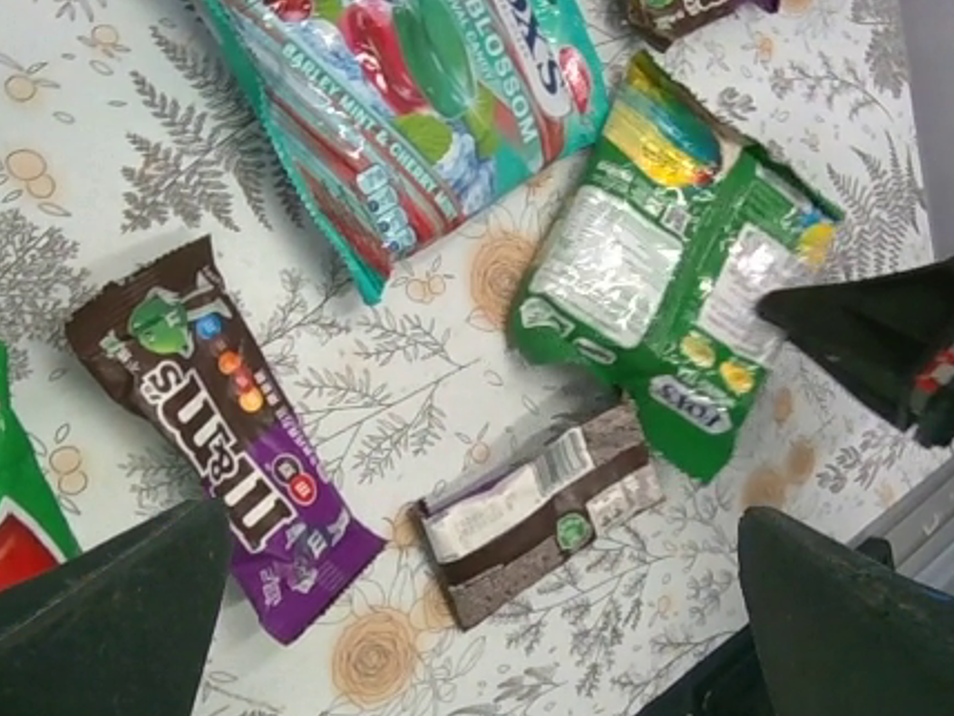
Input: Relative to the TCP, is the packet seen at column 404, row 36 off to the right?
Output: no
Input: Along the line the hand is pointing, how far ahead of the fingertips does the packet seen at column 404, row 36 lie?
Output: The packet seen at column 404, row 36: 23.7 cm.
